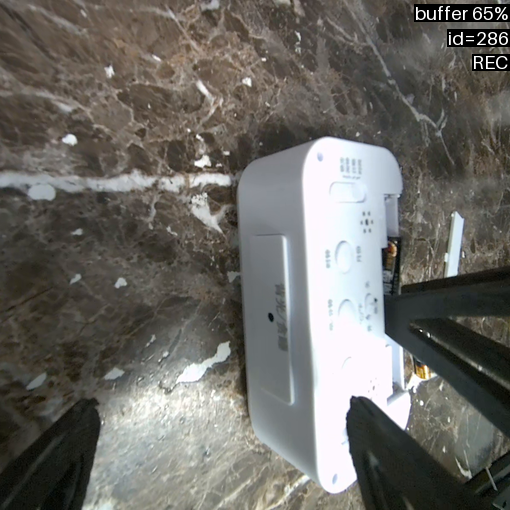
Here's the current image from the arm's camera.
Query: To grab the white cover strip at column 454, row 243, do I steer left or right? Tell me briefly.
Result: The white cover strip at column 454, row 243? right.
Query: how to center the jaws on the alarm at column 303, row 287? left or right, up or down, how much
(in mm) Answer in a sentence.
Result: Jog 32 millimetres to the right and 27 millimetres up.
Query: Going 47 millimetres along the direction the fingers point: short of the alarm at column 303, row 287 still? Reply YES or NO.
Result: NO.
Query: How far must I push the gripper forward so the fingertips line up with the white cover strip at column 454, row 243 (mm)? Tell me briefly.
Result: 198 millimetres forward.
